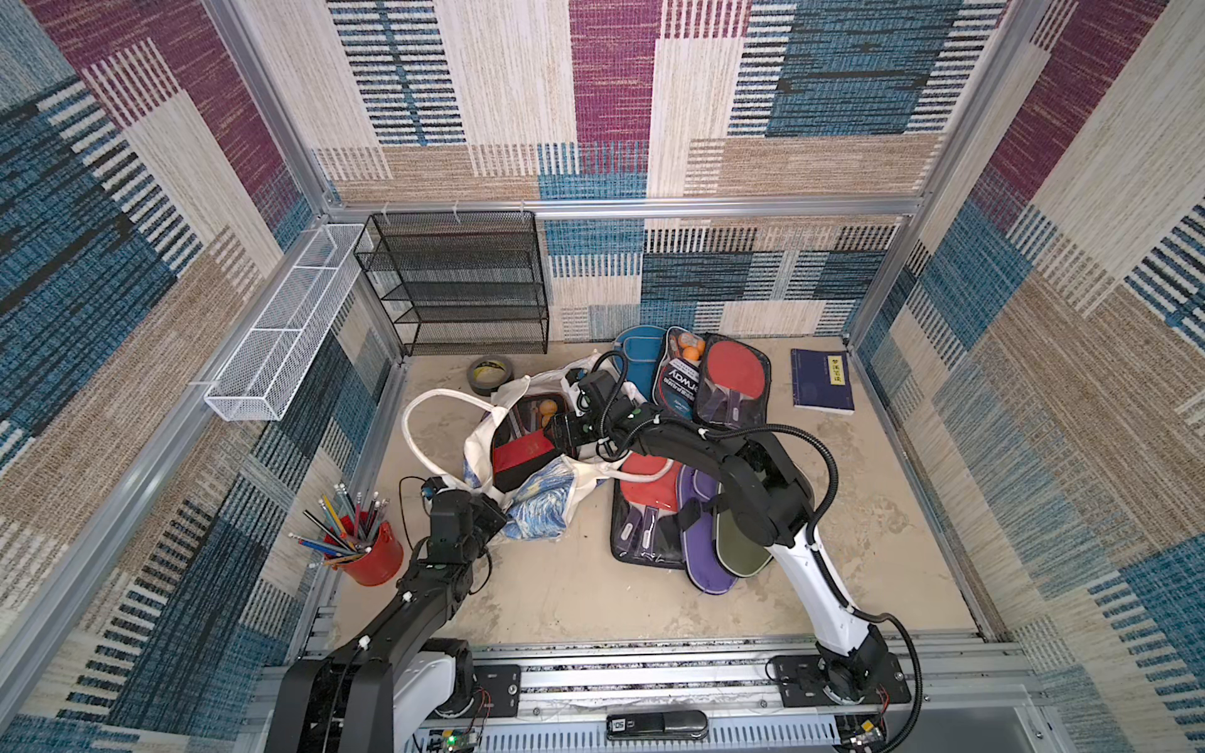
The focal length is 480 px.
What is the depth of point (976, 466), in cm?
86.6
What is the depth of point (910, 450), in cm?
105.3
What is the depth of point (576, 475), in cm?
89.7
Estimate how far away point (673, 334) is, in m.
1.16
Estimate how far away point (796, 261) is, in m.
1.10
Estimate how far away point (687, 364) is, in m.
1.11
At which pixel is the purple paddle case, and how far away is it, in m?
(700, 559), 0.845 m
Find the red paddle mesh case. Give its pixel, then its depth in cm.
(733, 397), 106.4 cm
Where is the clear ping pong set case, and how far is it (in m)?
(677, 376), 1.083 m
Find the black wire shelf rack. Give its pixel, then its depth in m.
(476, 278), 1.118 m
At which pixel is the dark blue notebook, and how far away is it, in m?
(822, 379), 1.141 m
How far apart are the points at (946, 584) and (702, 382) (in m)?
0.58
